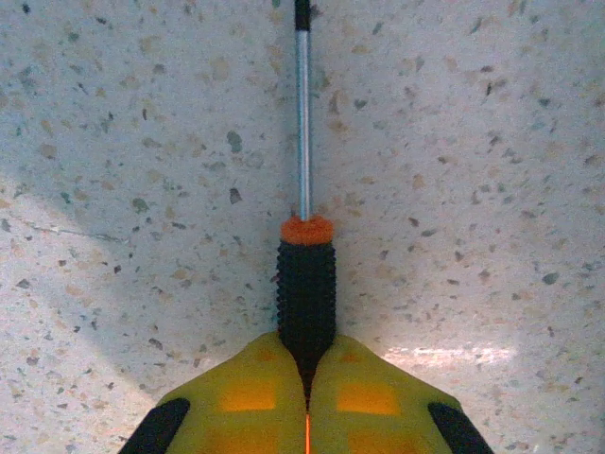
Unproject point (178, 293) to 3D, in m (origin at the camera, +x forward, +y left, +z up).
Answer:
(0.091, 0.031, -0.017)

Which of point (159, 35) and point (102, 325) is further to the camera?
point (102, 325)

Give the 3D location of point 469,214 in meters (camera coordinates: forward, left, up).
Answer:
(0.081, -0.037, 0.003)

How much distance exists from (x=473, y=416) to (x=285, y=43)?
0.342 ft

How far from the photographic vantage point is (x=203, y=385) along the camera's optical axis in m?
0.068

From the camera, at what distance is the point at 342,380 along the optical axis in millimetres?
70

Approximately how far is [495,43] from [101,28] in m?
0.078

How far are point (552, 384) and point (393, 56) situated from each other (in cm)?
9.1

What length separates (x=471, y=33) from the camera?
70 mm

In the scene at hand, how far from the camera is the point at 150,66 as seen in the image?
0.075 m

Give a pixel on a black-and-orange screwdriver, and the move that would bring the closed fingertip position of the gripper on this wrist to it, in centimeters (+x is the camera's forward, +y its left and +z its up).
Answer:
(304,274), offset (-1.3, 0.1, 2.4)

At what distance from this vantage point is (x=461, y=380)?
0.313 ft

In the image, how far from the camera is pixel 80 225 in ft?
0.282

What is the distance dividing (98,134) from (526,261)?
100 millimetres

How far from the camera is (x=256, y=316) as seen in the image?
0.301 feet

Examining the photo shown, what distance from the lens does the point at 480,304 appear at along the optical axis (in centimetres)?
8.8

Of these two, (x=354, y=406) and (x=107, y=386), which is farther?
(x=107, y=386)
